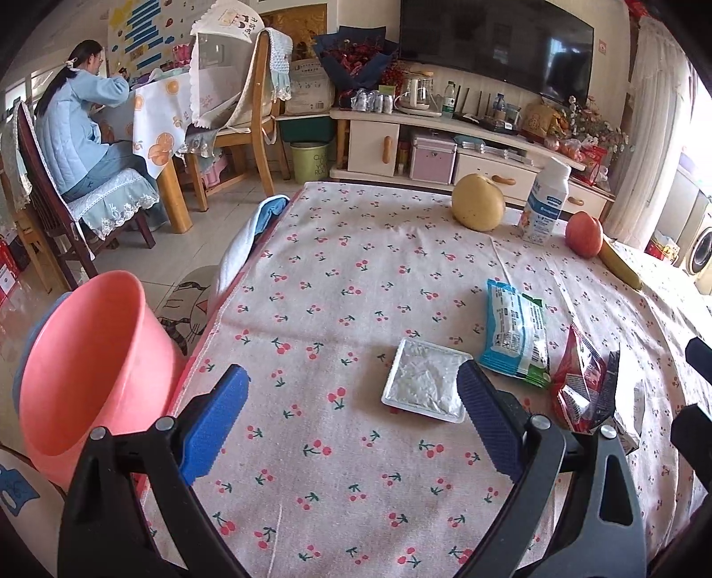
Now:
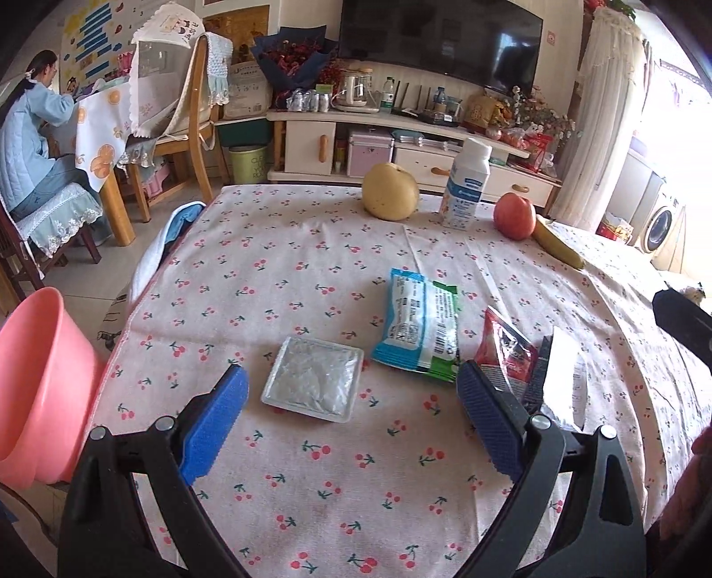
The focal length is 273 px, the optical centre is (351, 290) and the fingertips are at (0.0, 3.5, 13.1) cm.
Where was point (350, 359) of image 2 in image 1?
[461, 363]
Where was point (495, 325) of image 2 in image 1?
[577, 339]
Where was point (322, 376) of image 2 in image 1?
[439, 378]
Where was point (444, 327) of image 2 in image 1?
[538, 337]
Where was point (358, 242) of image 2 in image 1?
[453, 250]
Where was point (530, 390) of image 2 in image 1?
[601, 399]
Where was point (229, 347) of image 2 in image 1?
[340, 347]
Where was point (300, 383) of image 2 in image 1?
[419, 385]
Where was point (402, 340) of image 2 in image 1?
[507, 348]
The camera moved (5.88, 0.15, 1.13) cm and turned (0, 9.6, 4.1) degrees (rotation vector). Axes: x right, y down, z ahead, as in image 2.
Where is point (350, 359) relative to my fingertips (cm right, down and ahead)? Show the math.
Match in image 1: (461, 363)
Lens distortion: too large to triangulate
Depth ≈ 20.3 cm
Right of the camera = (x - centre x) · depth / focal length = (350 - 351) · 20.3 / 273 = -0.1 cm
Down from the camera = (y - centre y) · depth / focal length = (359 - 290) · 20.3 / 273 = 5.1 cm
From the fingertips = (right, down, depth) - fingertips = (-0.1, 5.1, 20.3) - (0.0, 3.5, 13.1) = (-0.1, 1.6, 7.2) cm
If I closed now, would that point be between the fingertips? no
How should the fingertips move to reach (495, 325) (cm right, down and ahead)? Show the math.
Match in image 1: (577, 339)
Lens distortion: too large to triangulate
Depth ≈ 21.5 cm
Right of the camera ≈ 12.6 cm
Down from the camera ≈ 3.0 cm
From the fingertips = (right, down, depth) - fingertips = (12.6, 3.0, 21.5) - (0.0, 3.5, 13.1) = (12.6, -0.5, 8.4) cm
If I closed now, would that point be between the fingertips? no
